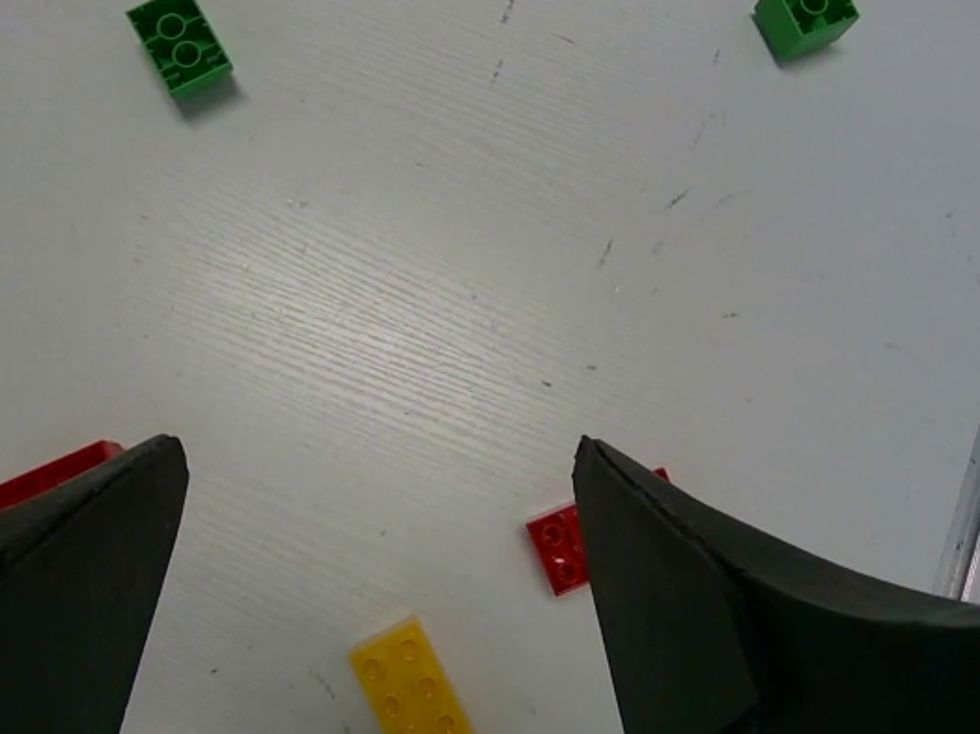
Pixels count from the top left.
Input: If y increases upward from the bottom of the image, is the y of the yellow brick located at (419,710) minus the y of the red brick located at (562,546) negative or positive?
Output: negative
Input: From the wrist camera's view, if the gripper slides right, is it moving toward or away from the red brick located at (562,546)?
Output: toward
